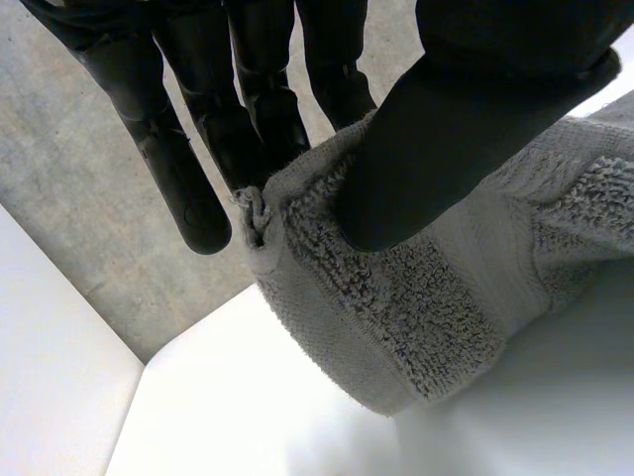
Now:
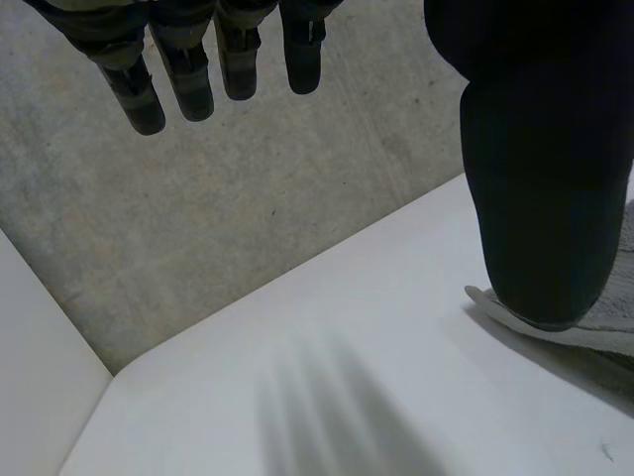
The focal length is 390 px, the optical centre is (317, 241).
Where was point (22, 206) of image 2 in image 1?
[36, 199]
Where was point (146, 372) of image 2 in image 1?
[180, 355]
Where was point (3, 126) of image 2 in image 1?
[8, 116]
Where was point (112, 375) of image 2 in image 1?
[143, 363]
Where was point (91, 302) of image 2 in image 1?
[115, 292]
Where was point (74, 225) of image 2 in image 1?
[91, 214]
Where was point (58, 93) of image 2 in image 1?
[62, 78]
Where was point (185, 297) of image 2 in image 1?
[209, 279]
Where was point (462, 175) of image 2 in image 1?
hidden
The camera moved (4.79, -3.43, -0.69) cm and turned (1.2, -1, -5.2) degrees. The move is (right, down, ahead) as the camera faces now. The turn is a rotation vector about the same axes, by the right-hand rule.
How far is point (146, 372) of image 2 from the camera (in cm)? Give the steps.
Same point in image 1: (180, 355)
Lens distortion: small
With the camera's turn undone = (180, 355) rotated by (-1.2, 1, 5.2) degrees = (177, 351)
Shift in x = 177 − 146 = 31 px
Pixels from centre = 177 − 317 = -140 px
Depth = (focal length × move right − pixels from centre × move ahead) ÷ shift = (390 × 4.79 − (-140) × (-0.69)) ÷ 31 = (1868.1 − 96.6) ÷ 31 = 1771.5 ÷ 31 = 57.1 cm
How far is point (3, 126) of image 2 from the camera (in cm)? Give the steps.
Same point in image 1: (8, 116)
Lens distortion: small
With the camera's turn undone = (8, 116) rotated by (-1.2, 1, 5.2) degrees = (33, 100)
Shift in x = 33 − 3 = 30 px
Pixels from centre = 33 − 317 = -284 px
Depth = (focal length × move right − pixels from centre × move ahead) ÷ shift = (390 × 4.79 − (-284) × (-0.69)) ÷ 30 = (1868.1 − 195.96) ÷ 30 = 1672.14 ÷ 30 = 55.7 cm
